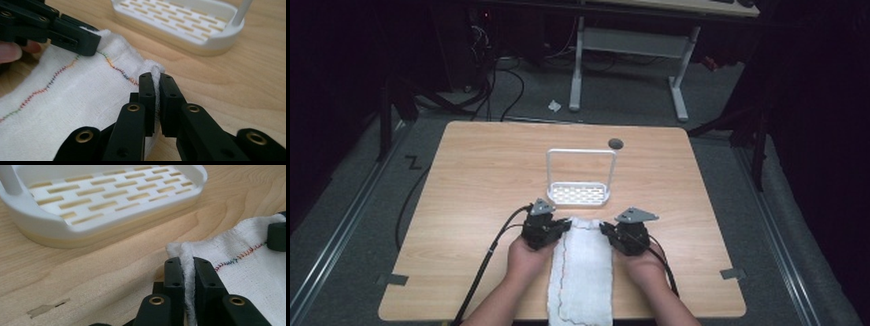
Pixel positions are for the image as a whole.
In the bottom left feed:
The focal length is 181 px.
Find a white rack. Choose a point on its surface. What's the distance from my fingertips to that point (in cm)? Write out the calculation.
Where the fingertips would meet: at (183, 274), depth ≈ 11.4 cm
White rack: at (100, 196), depth ≈ 13.8 cm
Forward = object depth - fingertip depth = 13.8 - 11.4 = 2.4 cm
Right of the fingertips ≈ -6.2 cm
Down from the fingertips ≈ -5.8 cm
Straight-line distance = √(forward² + right² + down²) = √(2.4² + (-6.2)² + (-5.8)²) = 8.8 cm
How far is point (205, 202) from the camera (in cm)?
19.6
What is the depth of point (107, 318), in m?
0.10
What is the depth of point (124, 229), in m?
0.14
